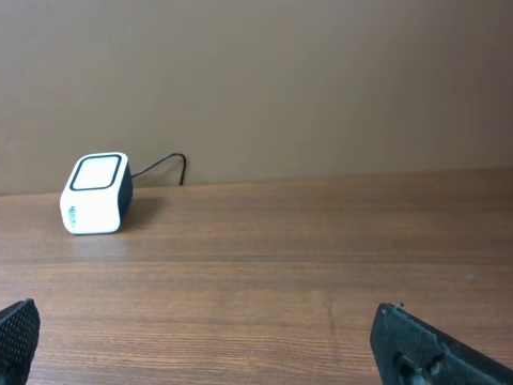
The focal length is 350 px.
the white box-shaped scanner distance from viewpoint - 50.3 centimeters.
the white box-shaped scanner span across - 10.4 centimeters.
